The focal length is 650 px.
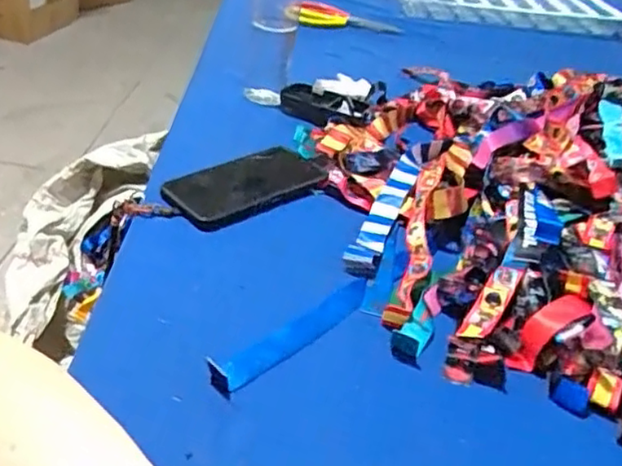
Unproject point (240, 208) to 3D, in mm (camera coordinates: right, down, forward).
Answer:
(-67, -24, 606)

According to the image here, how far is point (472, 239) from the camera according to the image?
565mm

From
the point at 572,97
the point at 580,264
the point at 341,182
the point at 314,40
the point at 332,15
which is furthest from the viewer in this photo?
the point at 332,15

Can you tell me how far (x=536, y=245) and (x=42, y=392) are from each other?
0.398 meters

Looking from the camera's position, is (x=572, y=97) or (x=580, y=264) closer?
(x=580, y=264)

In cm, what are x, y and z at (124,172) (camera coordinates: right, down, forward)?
(-37.2, -12.1, 125.7)

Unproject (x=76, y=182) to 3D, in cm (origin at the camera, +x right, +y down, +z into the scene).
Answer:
(-48.4, -10.5, 129.2)

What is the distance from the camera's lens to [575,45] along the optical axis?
1.366 meters

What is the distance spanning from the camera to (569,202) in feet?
1.958

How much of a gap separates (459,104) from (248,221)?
0.337m

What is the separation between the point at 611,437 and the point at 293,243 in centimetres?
27.3

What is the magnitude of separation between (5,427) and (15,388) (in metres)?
0.028

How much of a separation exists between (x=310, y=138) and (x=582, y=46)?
2.896 ft

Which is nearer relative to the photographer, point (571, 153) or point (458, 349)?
point (458, 349)

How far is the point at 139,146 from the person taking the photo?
4.104ft

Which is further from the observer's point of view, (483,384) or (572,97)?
(572,97)

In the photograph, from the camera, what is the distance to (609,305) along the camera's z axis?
0.502 m

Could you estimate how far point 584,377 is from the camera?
0.476 meters

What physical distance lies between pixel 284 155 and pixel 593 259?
0.322 m

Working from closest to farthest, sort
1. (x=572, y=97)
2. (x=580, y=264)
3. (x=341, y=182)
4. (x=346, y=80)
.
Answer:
(x=580, y=264), (x=341, y=182), (x=572, y=97), (x=346, y=80)

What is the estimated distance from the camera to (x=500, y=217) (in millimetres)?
628

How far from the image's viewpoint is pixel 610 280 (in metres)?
0.518

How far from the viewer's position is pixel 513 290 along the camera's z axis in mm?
528
